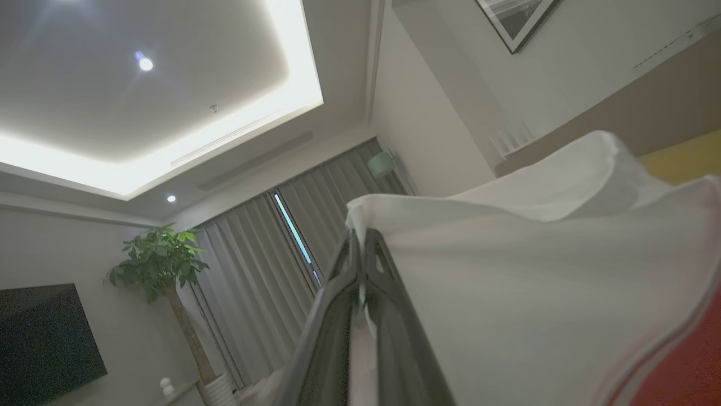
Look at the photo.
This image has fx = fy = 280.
The spot at x=377, y=164 appears at a camera distance of 3.1 m.
The camera sees the spot at x=251, y=204 at a depth of 3.5 m.
Seen from the camera, the spot at x=232, y=161 lies at a depth of 3.1 m.
A straight line from the spot at x=251, y=204 to the spot at x=192, y=376 would be 1.9 m long.
